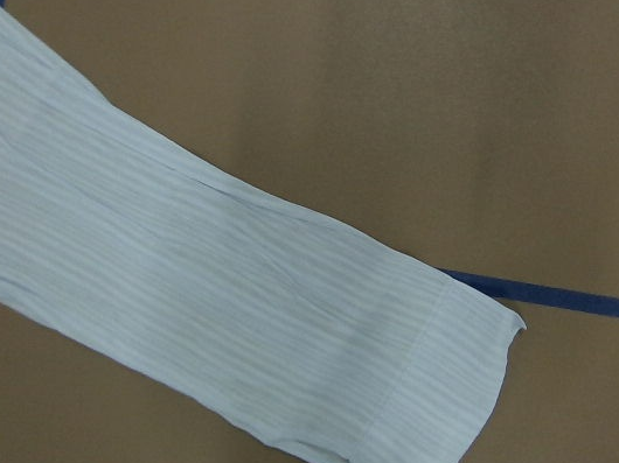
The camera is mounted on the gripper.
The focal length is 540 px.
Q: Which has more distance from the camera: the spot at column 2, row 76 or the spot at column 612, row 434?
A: The spot at column 2, row 76 is deeper.
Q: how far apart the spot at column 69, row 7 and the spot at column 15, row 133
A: Best guess: 7.7 cm.
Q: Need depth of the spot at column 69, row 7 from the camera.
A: Close to 30.9 cm.
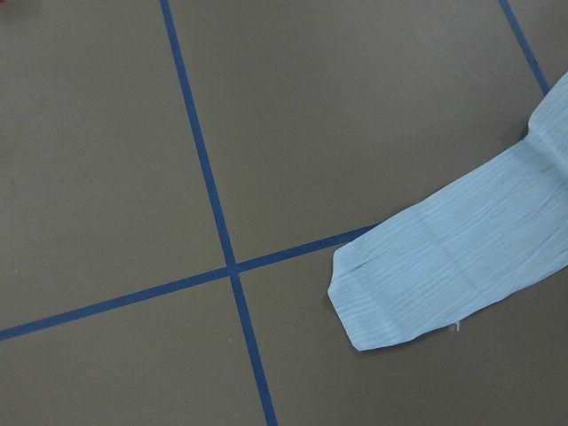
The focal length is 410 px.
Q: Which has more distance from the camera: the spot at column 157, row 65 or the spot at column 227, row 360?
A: The spot at column 157, row 65 is deeper.
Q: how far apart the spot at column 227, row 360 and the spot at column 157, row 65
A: Best guess: 34.2 cm.
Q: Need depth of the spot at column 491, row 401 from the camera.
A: Close to 39.8 cm.
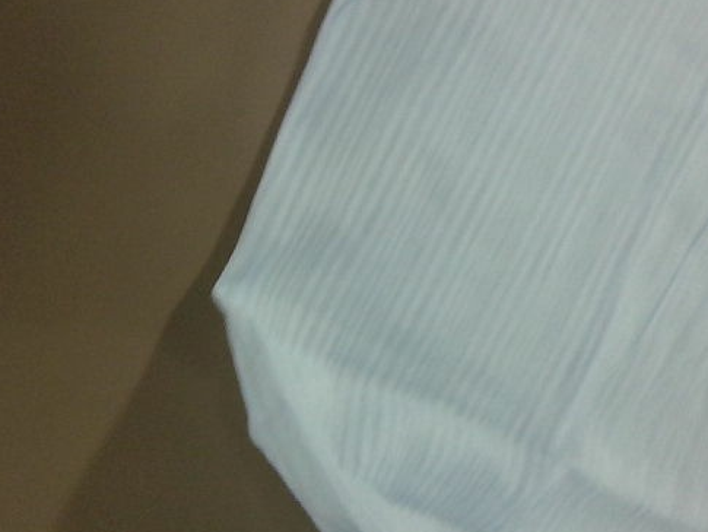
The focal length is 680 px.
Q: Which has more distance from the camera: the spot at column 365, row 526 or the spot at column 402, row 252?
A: The spot at column 402, row 252 is deeper.
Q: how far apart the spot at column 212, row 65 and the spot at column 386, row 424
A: Best guess: 13.3 cm.
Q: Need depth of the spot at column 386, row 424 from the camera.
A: Close to 23.3 cm.
